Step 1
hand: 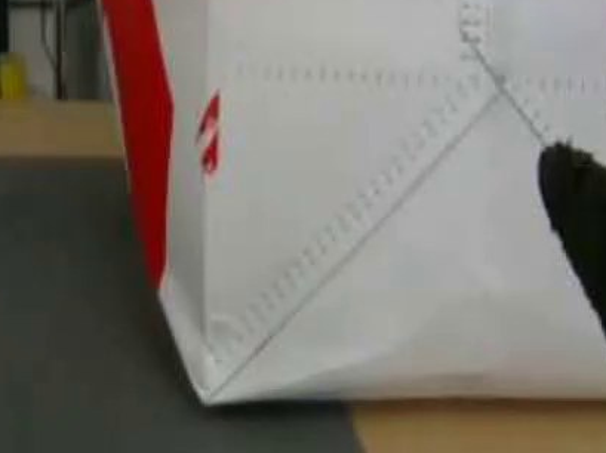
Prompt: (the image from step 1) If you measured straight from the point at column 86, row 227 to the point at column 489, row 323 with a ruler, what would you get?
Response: Roughly 265 mm.

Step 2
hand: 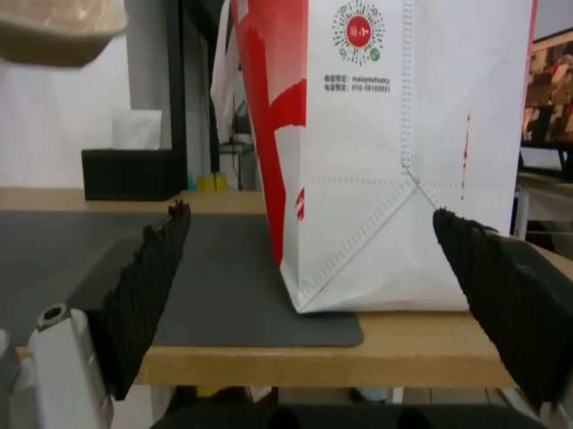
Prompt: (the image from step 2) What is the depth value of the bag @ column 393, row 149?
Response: It's about 253 mm away.

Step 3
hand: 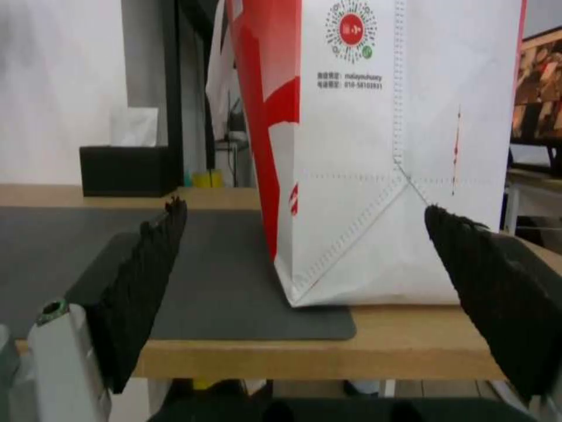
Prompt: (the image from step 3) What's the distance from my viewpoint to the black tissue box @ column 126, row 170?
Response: It's about 704 mm away.

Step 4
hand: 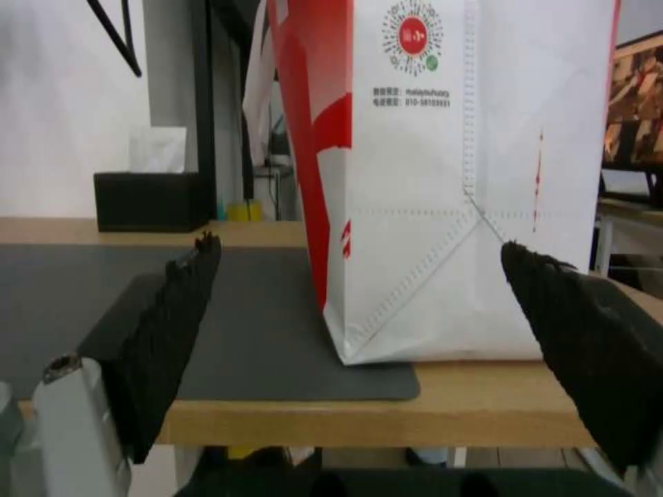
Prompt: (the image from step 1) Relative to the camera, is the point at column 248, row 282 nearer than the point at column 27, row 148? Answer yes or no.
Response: Yes

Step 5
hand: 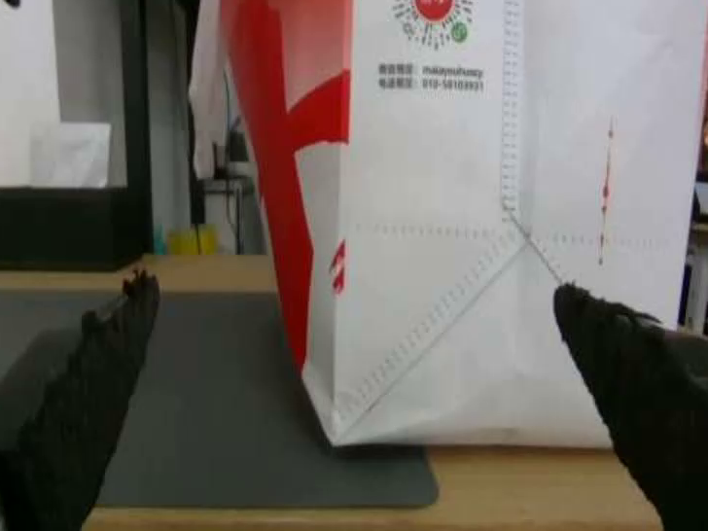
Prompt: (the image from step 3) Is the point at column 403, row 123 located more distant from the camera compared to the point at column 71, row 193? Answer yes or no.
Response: No

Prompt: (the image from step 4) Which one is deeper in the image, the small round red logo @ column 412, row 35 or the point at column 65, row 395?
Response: It would be the small round red logo @ column 412, row 35.

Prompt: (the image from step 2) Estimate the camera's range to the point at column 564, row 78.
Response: It's 1049 mm away.

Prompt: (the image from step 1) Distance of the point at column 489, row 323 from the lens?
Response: 286 mm from the camera.

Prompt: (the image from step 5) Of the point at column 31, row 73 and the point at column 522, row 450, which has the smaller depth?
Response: That's the point at column 522, row 450.

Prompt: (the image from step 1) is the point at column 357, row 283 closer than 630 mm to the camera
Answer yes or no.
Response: Yes

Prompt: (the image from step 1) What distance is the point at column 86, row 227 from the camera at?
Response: I'd say 448 mm.

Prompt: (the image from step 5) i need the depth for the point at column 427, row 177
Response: Around 264 mm.

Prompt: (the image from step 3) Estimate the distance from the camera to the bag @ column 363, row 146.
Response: Maybe 253 mm.

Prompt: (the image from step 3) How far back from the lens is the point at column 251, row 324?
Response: That's 264 mm.

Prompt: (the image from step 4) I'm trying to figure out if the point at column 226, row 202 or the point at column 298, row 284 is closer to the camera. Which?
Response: The point at column 298, row 284 sits closer.

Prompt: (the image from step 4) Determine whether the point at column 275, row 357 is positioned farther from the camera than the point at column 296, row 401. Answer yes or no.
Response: Yes

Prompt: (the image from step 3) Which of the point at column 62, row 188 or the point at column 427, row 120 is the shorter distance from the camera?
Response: The point at column 427, row 120, it seems.

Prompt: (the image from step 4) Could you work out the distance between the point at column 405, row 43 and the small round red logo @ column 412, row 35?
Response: Approximately 7 mm.

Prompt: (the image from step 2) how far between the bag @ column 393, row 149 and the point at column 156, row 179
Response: They're about 618 mm apart.

